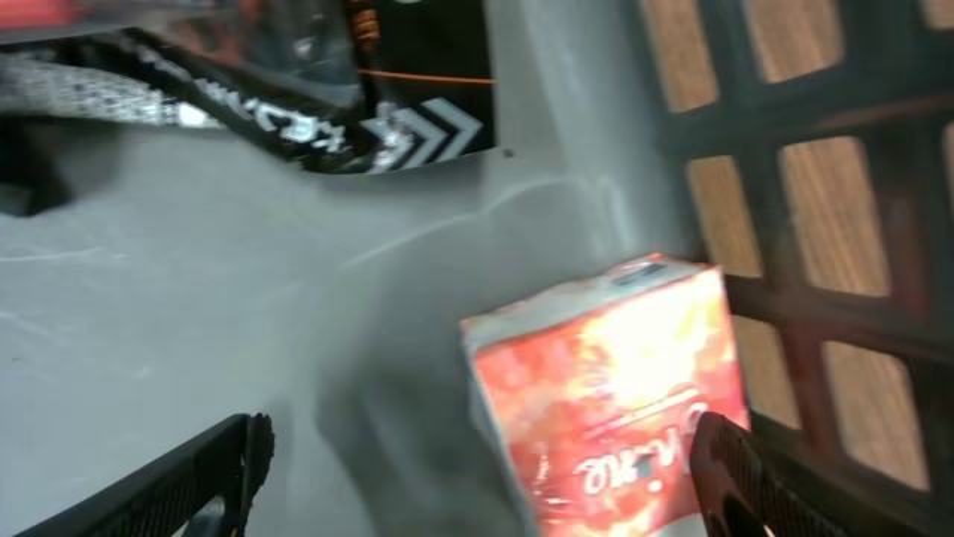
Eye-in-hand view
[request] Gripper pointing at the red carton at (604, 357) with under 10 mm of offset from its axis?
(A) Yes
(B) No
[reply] (B) No
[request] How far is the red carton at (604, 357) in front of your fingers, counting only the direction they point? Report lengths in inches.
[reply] 0.3 in
